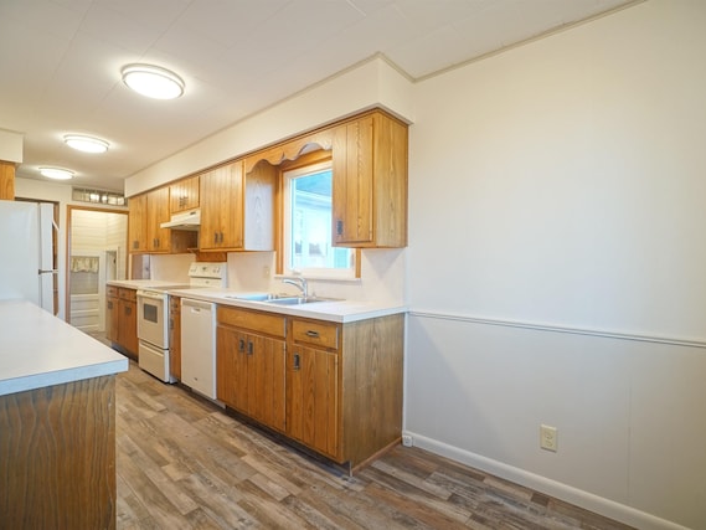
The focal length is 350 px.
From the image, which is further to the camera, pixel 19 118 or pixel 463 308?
pixel 19 118

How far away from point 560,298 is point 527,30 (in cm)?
143

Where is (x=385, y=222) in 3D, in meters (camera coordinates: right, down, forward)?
(0.21, -0.27, 2.21)

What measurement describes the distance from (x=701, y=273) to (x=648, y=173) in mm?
491

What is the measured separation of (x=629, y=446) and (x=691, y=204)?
113 centimetres

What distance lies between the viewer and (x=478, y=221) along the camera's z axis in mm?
2056

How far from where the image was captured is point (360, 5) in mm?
1700

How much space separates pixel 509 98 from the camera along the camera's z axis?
194 centimetres

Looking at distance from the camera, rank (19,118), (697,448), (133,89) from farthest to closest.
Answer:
(19,118) → (133,89) → (697,448)

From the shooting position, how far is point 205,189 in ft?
12.1

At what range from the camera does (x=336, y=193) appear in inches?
93.4

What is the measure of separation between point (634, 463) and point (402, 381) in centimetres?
126

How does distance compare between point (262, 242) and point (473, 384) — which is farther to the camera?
point (262, 242)

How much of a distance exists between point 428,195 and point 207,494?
212 cm

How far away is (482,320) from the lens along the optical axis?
6.65 feet

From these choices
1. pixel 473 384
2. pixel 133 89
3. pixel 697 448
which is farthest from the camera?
pixel 133 89

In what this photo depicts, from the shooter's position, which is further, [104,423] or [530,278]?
[530,278]

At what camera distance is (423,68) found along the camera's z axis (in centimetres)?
221

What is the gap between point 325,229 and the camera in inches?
121

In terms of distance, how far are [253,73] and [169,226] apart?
92.7 inches

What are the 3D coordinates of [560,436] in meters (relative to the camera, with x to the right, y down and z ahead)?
(1.08, 0.89, 1.76)

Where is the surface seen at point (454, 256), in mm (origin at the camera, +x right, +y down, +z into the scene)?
(642, -54, 2148)

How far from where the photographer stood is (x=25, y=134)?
142 inches
